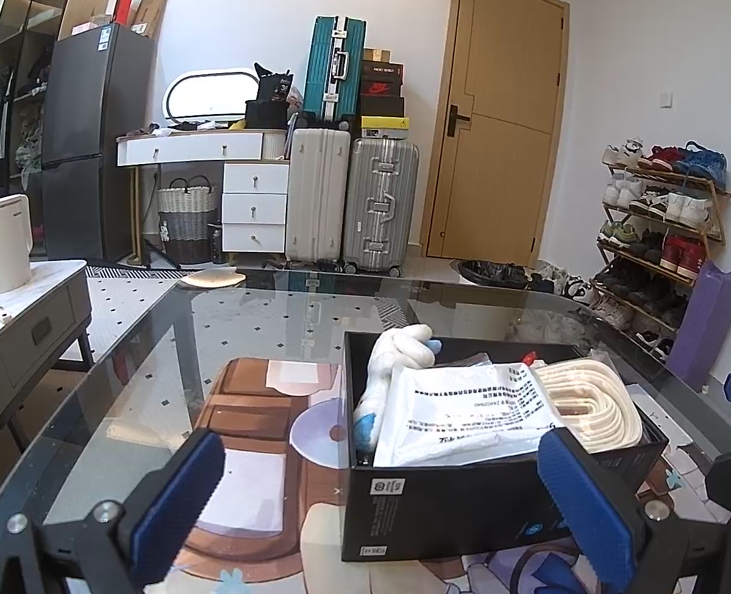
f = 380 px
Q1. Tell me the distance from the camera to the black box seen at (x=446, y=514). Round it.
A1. The camera is 6 inches from the black box seen at (x=446, y=514).

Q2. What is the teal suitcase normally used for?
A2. Travel

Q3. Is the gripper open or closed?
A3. Wide open

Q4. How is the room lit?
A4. Brightly and fairly evenly

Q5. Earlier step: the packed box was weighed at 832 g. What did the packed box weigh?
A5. The packed box weighed 832 g.

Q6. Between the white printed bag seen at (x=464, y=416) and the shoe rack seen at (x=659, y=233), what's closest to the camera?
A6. Looks like the white printed bag.

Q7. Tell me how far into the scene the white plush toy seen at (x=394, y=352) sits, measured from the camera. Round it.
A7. Looks like 8 inches.

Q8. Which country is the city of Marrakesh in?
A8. Marrakesh is in Morocco.

